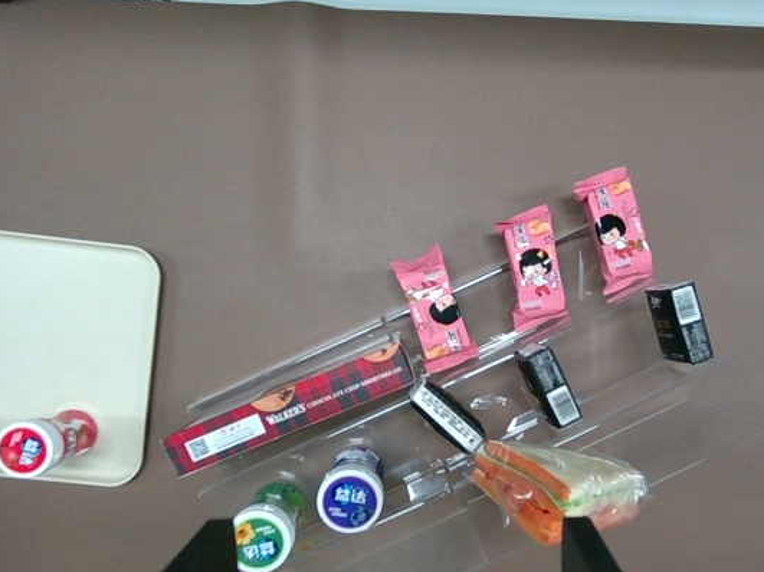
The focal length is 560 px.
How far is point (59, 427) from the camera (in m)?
0.556
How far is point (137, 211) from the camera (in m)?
0.608
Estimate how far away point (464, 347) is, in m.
0.570
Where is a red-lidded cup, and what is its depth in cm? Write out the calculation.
Position in the image: (35, 446)
Edges: (40, 418), (52, 467)
Apparent size = sqrt((52 - 40)**2 + (467 - 418)**2) = 50 px
Actual size ~ 4.9 cm
Distance = focal length * actual size / apparent size = 560 * 4.9 / 50 = 54.9 cm
